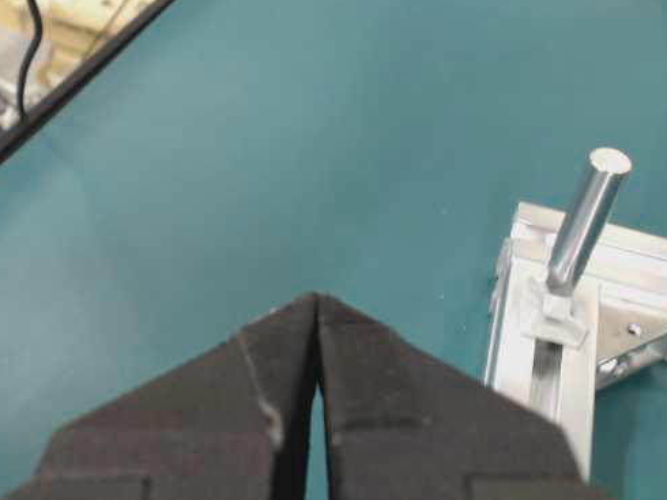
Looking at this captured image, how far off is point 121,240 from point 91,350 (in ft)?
0.165

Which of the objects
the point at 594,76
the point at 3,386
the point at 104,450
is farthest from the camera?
the point at 594,76

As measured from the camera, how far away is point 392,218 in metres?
0.342

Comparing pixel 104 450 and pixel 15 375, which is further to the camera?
pixel 15 375

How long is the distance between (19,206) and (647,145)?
26.6cm

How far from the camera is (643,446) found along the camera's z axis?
0.928 ft

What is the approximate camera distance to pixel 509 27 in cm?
45.2

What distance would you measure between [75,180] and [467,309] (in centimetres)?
15.4

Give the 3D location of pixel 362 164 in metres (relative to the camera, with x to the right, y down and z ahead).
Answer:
(0.012, -0.035, 0.363)

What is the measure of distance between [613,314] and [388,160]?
4.67 inches

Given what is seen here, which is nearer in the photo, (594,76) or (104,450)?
(104,450)

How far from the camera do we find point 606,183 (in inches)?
9.68

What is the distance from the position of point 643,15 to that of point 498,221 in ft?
0.654

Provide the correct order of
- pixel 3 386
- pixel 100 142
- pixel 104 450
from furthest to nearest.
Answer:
pixel 100 142, pixel 3 386, pixel 104 450

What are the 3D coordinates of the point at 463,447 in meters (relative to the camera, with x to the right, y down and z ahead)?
(0.012, 0.019, 0.084)

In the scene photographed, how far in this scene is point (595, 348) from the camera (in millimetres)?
272

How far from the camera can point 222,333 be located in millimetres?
293

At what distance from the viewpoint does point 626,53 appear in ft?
1.473

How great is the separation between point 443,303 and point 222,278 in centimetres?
7.9

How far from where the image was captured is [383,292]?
315 mm

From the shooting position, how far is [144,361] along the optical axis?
0.921ft

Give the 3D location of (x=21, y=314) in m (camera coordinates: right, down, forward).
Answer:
(-0.102, 0.021, 0.288)
